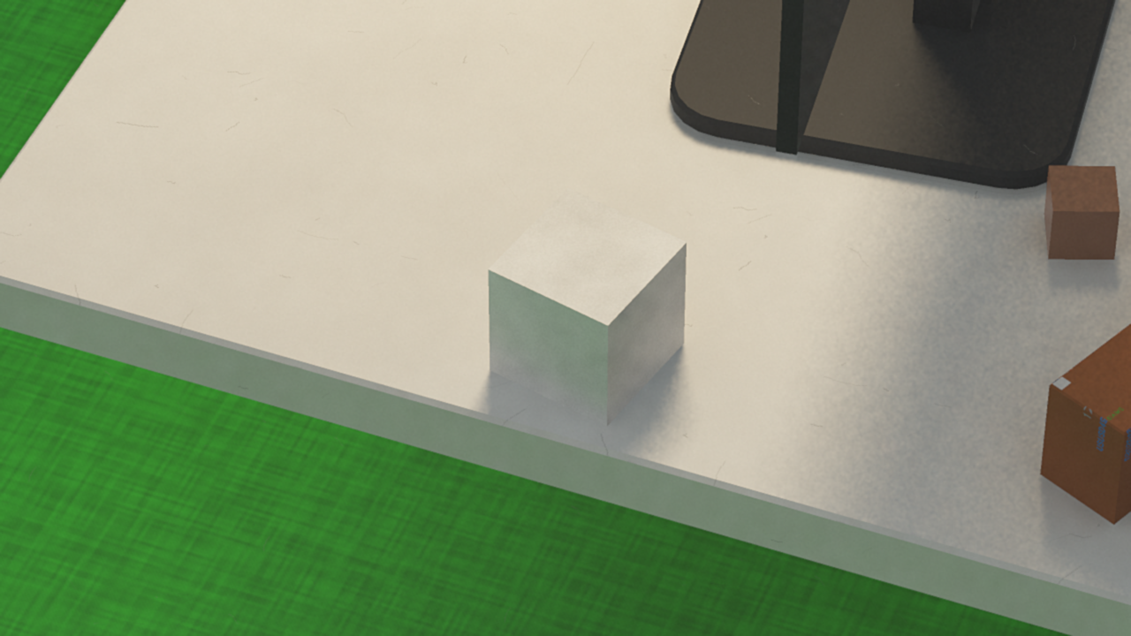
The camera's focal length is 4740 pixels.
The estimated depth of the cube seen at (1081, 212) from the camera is six feet.
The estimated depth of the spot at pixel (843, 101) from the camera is six feet.
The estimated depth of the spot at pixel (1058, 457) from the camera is six feet.
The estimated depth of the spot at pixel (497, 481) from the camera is ten feet.
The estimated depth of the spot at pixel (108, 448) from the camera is ten feet.
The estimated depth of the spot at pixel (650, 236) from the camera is six feet.
